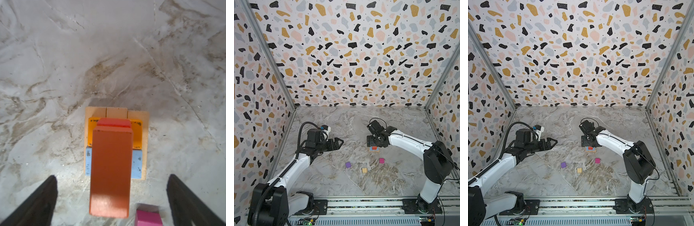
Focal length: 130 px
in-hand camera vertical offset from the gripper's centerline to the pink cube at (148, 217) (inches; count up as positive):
-4
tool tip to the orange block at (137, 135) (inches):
2
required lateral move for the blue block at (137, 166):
right
